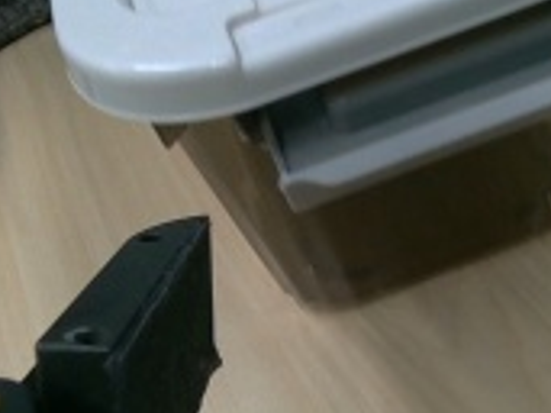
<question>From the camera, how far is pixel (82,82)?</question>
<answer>~15.6 cm</answer>
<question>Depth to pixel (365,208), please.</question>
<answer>~21.2 cm</answer>
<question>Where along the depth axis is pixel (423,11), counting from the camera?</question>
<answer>~14.2 cm</answer>
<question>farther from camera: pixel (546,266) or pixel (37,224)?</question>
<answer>Pixel (37,224)</answer>
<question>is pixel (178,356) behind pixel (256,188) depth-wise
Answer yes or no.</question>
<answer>No</answer>
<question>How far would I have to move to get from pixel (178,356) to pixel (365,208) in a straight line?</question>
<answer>~13.2 cm</answer>
